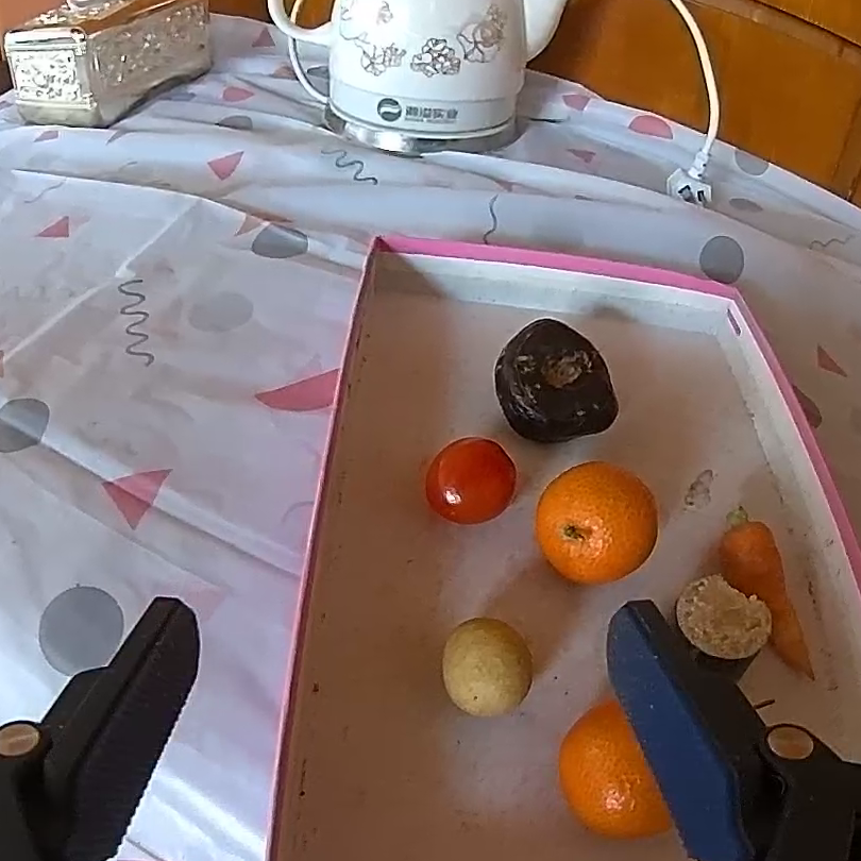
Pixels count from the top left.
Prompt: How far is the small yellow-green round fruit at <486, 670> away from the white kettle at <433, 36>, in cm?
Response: ~39.0 centimeters.

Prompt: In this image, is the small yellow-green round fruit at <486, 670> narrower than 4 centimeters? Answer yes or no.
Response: Yes.

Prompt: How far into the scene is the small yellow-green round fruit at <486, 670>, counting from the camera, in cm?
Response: ~16.5 centimeters.

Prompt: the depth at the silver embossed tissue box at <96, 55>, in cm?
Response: ~42.5 centimeters.

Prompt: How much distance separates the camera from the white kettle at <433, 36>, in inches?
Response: ~14.9 inches.

